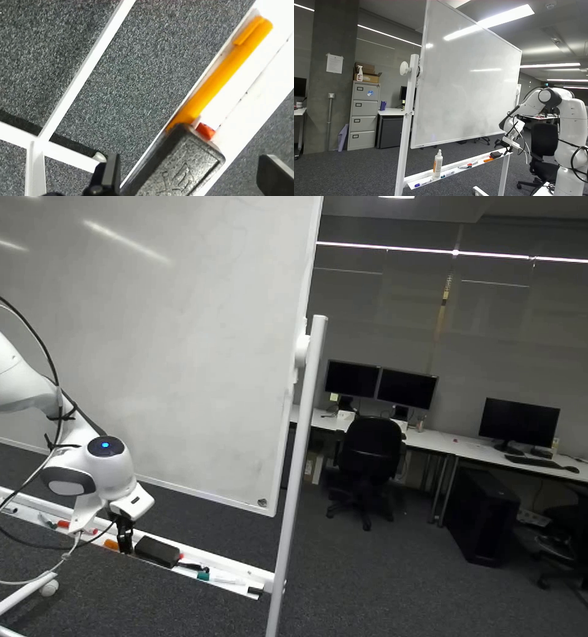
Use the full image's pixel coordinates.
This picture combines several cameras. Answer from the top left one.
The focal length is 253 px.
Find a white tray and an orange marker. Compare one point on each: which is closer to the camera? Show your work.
White tray: at (269, 91), depth ≈ 26.6 cm
Orange marker: at (223, 73), depth ≈ 23.9 cm
Depths: 23.9 < 26.6
Answer: orange marker
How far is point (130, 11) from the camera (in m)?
0.935
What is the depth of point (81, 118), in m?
1.058
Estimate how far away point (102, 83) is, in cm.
102.1
